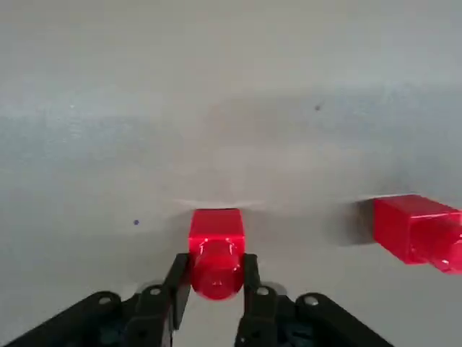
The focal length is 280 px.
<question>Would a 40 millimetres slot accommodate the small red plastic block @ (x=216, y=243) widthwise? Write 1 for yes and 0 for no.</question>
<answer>1</answer>
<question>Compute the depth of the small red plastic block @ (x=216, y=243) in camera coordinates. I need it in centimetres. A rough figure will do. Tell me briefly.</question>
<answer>In camera coordinates, the small red plastic block @ (x=216, y=243) has a depth of 15 centimetres.</answer>
